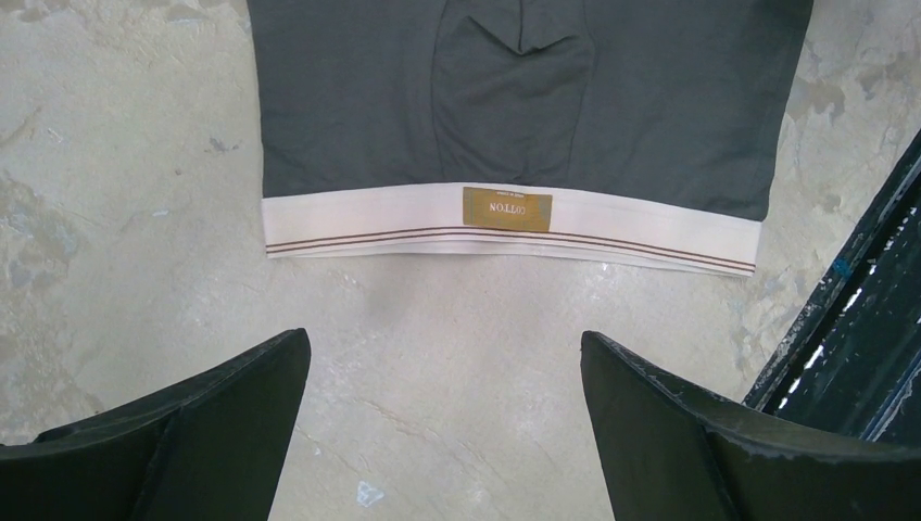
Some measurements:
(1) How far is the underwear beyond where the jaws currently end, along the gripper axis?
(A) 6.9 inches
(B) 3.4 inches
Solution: A
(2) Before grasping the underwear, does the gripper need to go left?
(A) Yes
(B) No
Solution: B
